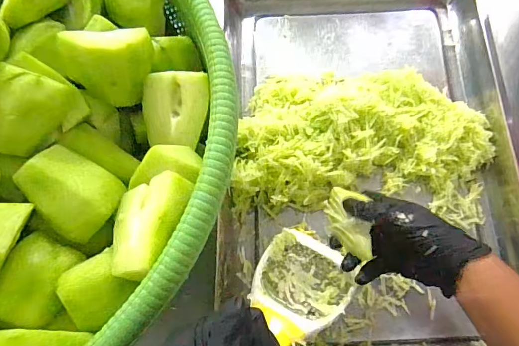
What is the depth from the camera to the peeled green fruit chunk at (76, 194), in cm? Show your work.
Edge pixels: (32, 157), (104, 224)
True size across the view ≈ 7.9 cm
Apparent size = √((104 − 32)² + (224 − 157)²) = 98 px
Focal length ≈ 380 px
Distance = focal length × true size / apparent size = 380 × 7.9 / 98 = 30.6 cm
